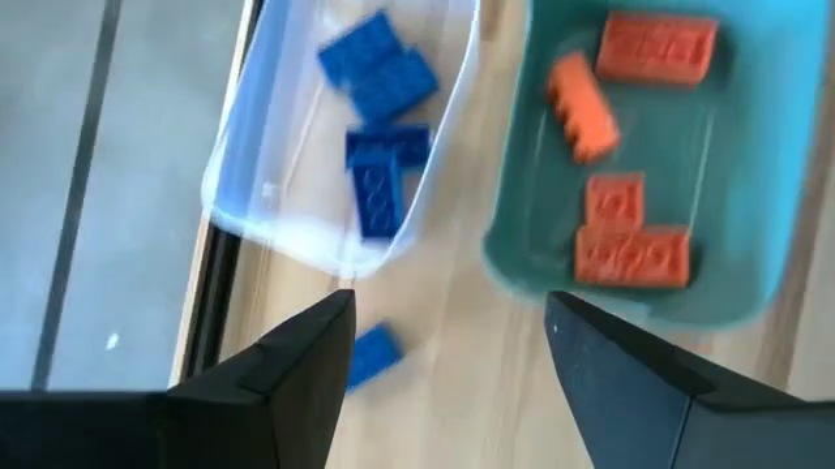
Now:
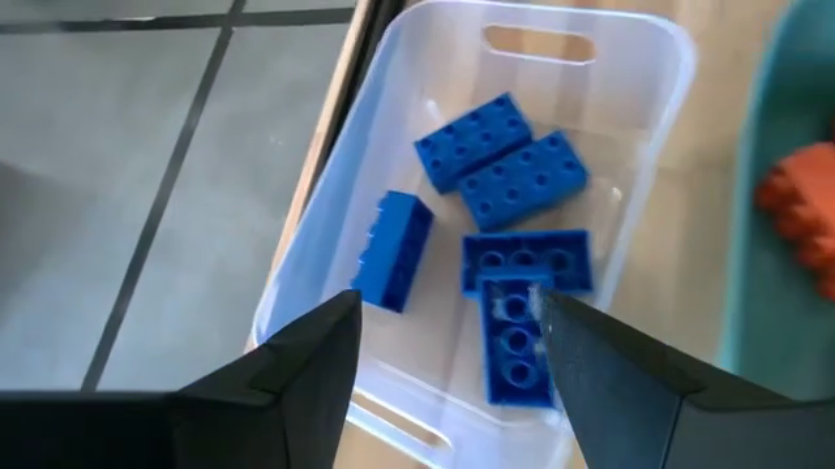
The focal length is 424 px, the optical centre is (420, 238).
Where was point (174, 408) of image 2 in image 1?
on the gripper
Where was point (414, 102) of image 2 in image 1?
[313, 17]
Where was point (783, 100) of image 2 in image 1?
[566, 23]
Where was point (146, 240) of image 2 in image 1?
[86, 144]
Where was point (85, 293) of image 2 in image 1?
[31, 200]
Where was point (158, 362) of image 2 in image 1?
[123, 262]
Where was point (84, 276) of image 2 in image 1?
[25, 183]
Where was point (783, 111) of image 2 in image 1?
[568, 30]
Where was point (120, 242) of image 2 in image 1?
[58, 147]
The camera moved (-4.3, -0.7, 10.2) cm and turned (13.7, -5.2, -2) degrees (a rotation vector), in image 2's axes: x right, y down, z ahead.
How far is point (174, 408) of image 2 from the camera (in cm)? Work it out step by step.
Match in image 1: it moves with the camera, so can't triangulate
Estimated depth ≈ 3.6 cm
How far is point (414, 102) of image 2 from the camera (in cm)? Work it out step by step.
Match in image 1: (313, 17)
Lens distortion: small
With the camera's turn undone = (313, 17) rotated by (-13.7, 5.2, 2) degrees = (366, 134)
Parallax in x = 366 - 414 = -48 px
Pixels from centre = 366 - 420 = -54 px
Depth = (focal length × move right - pixels from centre × move ahead) / parallax = (424 × (-4.3) - (-54) × 10.2) / (-48) = (-1823.2 - (-550.8)) / (-48) = -1272.4 / (-48) = 26.5 cm
